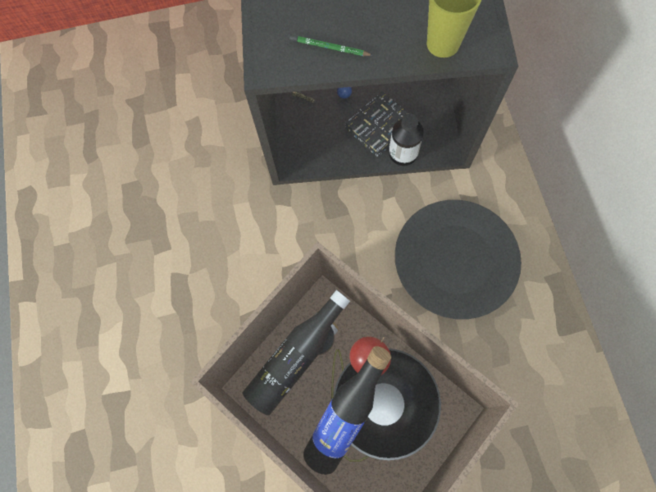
Depth comparison between the bowl at pixel column 398, row 409 and the box at pixel column 375, row 123: which is farther?
A. the box B. the bowl
A. the box
Find the depth of the spot at pixel column 440, row 480.
A. 33.9 in B. 16.1 in
A. 33.9 in
Distance of the bottle at pixel column 406, row 140 from the lens?
A. 84.3 in B. 19.1 in C. 40.1 in
C. 40.1 in
Distance from the spot at pixel column 440, row 480 to the bowl at pixel column 398, row 409?
A. 5.5 in B. 2.2 in C. 8.8 in D. 3.5 in
A. 5.5 in
